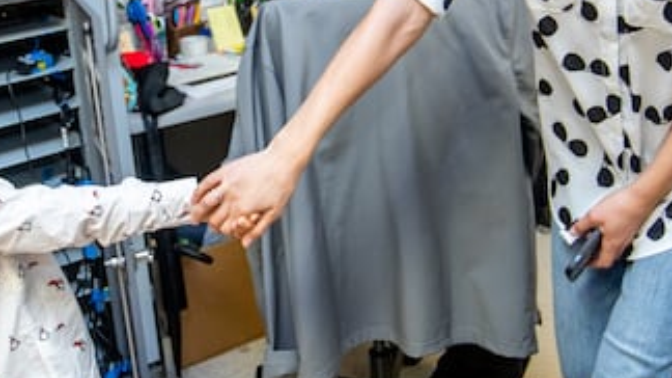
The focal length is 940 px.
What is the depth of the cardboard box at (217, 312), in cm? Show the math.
Edge pixels: (222, 242), (222, 354)
Real size ~ 28.8 cm
Size in the image = 354 - 242 = 112 px
Depth = focal length * real size / size in the image = 940 * 28.8 / 112 = 241.7 cm
